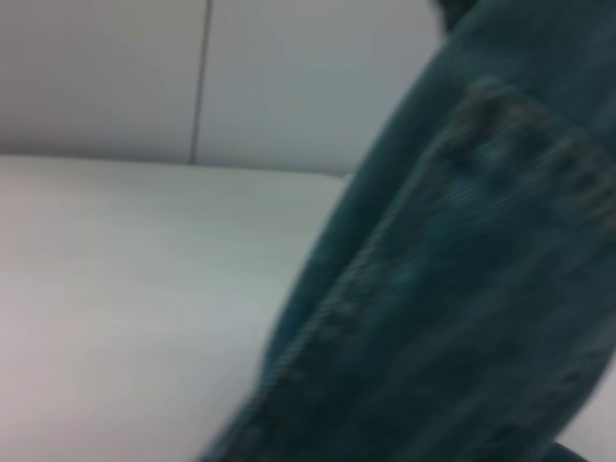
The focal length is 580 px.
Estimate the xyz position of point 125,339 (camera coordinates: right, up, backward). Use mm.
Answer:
(-105, -59, -326)

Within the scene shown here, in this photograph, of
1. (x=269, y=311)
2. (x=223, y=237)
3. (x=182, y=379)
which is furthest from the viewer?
(x=223, y=237)

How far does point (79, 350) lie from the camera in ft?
1.012

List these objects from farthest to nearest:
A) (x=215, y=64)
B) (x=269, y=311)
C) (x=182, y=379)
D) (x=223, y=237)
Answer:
(x=215, y=64) > (x=223, y=237) > (x=269, y=311) > (x=182, y=379)

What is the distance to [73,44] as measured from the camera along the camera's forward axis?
567 mm

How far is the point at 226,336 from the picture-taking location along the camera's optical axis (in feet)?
1.136

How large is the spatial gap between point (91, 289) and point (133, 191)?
0.206 metres

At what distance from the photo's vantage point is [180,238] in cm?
47.2

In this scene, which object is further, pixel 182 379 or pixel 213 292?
pixel 213 292

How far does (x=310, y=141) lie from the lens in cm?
71.4

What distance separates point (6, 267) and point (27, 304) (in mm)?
52

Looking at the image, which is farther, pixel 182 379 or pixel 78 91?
pixel 78 91

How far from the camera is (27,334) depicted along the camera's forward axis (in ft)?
1.027

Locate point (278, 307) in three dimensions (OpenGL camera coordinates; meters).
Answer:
(-0.024, -0.051, -0.392)

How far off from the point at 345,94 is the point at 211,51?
16.9cm

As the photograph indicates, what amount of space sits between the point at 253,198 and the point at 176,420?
356mm

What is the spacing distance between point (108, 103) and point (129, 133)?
0.038 metres

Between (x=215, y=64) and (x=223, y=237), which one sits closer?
(x=223, y=237)

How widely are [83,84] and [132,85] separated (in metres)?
0.047

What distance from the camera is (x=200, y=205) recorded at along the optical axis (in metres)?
0.556

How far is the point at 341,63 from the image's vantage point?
0.673 m

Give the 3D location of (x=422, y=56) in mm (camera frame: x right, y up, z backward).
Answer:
(130, 213, -708)

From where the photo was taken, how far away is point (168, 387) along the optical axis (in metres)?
0.293
